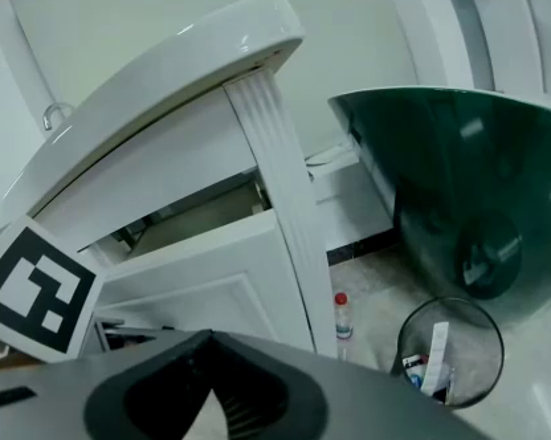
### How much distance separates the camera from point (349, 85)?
About 716 mm from the camera.

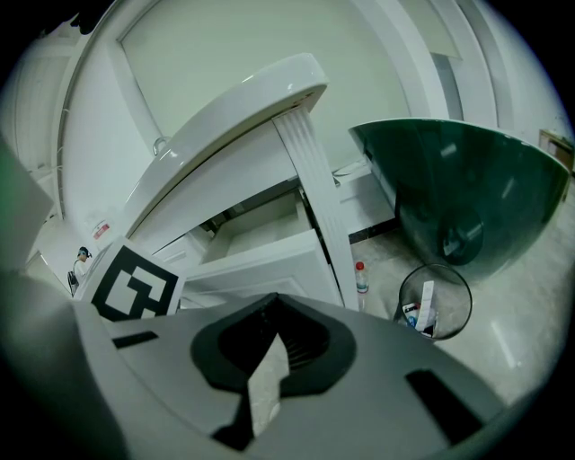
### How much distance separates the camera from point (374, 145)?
About 255 mm from the camera.

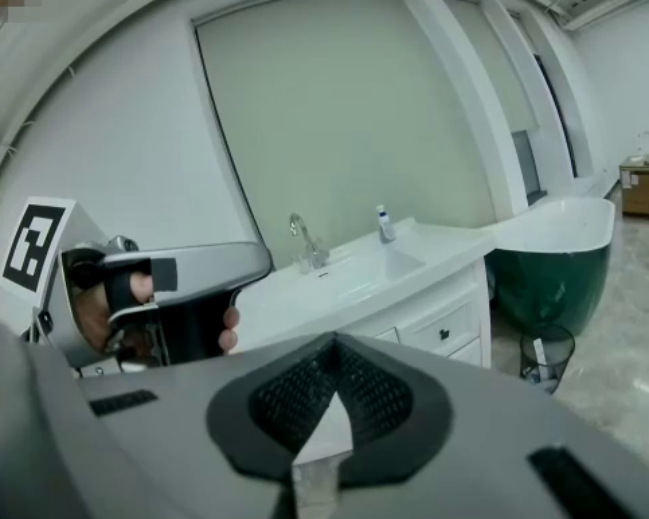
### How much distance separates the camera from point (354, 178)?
About 986 mm from the camera.

